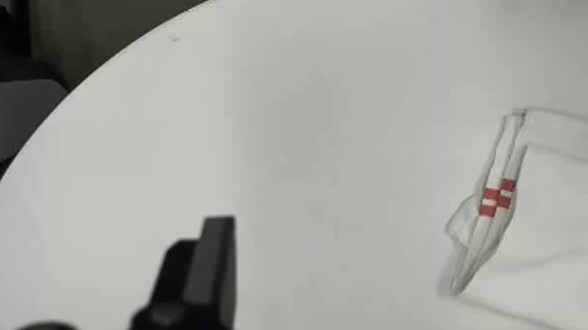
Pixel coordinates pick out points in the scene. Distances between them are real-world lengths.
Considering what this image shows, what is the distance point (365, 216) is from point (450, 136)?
0.10 m

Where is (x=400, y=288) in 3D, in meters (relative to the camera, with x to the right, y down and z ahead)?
(0.095, 0.111, 0.640)

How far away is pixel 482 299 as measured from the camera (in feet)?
2.04

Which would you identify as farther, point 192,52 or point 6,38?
point 6,38

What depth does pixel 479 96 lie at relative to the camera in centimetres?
58.7

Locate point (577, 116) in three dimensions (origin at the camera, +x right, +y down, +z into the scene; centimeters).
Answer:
(23.1, -4.0, 58.3)

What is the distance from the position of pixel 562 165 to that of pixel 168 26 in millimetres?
344

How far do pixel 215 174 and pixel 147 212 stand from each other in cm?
7.3

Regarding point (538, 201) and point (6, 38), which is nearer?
point (538, 201)

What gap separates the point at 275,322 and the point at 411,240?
0.15 metres

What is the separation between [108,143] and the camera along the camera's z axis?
627mm

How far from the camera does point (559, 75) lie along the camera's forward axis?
0.58m

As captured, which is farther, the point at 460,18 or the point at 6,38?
the point at 6,38

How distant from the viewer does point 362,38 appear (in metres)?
0.58

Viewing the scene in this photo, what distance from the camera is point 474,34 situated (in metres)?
0.57

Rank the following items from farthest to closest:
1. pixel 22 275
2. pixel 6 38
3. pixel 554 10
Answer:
pixel 6 38 → pixel 22 275 → pixel 554 10

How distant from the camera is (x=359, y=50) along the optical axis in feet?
1.92

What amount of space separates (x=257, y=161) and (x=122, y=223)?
139mm

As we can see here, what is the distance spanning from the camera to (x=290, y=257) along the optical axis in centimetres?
64.2

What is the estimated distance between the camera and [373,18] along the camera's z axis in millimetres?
576

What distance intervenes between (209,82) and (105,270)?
0.670ft

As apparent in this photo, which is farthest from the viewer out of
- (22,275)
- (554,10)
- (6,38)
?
(6,38)

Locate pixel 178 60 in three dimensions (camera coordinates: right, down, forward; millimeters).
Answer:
(-97, -88, 601)
